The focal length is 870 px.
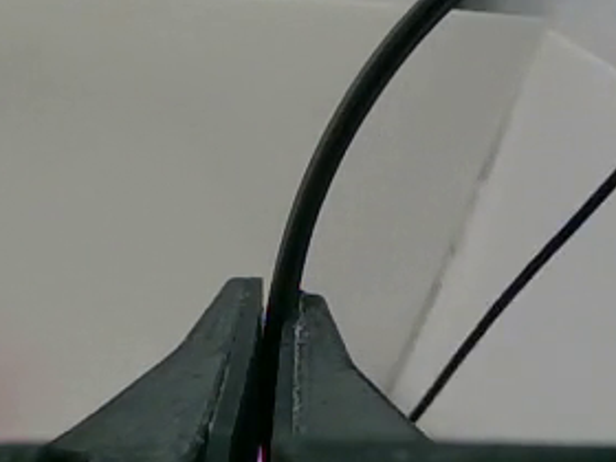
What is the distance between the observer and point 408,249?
1007 mm

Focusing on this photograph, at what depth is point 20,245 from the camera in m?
0.729

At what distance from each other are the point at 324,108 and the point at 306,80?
0.043 meters

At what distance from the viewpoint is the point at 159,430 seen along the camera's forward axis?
0.281 feet

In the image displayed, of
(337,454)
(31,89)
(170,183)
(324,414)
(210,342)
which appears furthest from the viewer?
(170,183)

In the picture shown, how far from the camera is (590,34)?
0.857 meters

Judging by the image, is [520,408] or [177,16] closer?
[177,16]

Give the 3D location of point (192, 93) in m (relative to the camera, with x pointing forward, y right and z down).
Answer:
(0.725, -0.097, -0.116)

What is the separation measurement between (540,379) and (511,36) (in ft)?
1.235

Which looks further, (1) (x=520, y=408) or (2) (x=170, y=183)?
(1) (x=520, y=408)

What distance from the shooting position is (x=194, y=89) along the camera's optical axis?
28.47 inches

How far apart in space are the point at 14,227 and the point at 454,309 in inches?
21.90

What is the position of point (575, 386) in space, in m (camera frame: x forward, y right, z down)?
(0.923, 0.285, 0.165)

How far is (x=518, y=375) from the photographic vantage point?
988 mm

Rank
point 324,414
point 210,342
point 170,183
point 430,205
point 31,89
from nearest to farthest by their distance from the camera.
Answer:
point 324,414, point 210,342, point 31,89, point 170,183, point 430,205

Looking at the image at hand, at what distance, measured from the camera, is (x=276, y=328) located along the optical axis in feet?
0.418

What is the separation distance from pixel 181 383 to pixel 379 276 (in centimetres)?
91.6

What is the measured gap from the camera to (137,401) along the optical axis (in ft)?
0.309

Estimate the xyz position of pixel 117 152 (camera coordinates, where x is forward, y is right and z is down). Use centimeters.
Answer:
(72.3, -15.9, -6.6)

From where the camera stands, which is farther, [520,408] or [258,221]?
[520,408]

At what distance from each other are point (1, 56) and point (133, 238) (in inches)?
8.81

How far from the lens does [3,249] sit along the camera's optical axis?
723 millimetres

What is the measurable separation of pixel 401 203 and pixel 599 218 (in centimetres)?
20.7
